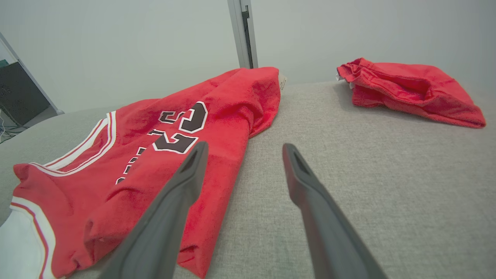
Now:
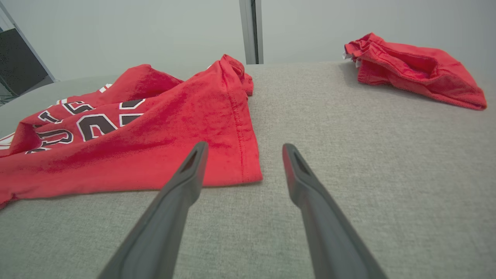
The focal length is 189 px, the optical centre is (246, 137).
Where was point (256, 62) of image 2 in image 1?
hidden
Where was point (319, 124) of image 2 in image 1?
[316, 154]
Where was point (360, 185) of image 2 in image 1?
[362, 222]
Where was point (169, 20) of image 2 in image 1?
[166, 49]
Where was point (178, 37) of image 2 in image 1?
[176, 64]
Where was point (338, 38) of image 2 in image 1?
[332, 56]
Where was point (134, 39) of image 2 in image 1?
[134, 69]
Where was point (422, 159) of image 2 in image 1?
[424, 188]
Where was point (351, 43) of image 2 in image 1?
[343, 66]
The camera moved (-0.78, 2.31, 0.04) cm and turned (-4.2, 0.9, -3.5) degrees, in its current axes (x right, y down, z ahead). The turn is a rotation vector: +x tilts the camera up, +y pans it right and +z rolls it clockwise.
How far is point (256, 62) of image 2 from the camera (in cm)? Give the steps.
Same point in image 1: hidden, so can't triangulate
Depth by eye ≈ 67.3 cm
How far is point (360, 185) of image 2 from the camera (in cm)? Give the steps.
Same point in image 1: (362, 222)
Lens distortion: small
Corrected for the turn = (362, 222) rotated by (4.2, -0.9, 3.5) degrees = (350, 212)
Shift in y = 212 - 185 = 27 px
Pixels from centre = 212 - 137 = 75 px
Depth = (focal length · move down - pixels from centre · move ahead) / shift = (189 · 2.31 - 75 · 0.04) / 27 = (436.59 - 3) / 27 = 433.59 / 27 = 16.1 cm
